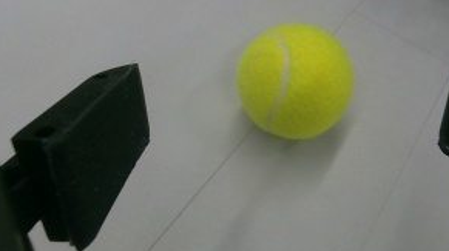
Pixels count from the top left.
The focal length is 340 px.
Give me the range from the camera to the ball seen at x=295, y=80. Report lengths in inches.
The camera sees the ball seen at x=295, y=80 at a depth of 6.5 in.

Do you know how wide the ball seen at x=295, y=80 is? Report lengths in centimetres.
From the image, the width of the ball seen at x=295, y=80 is estimated at 6.1 cm.

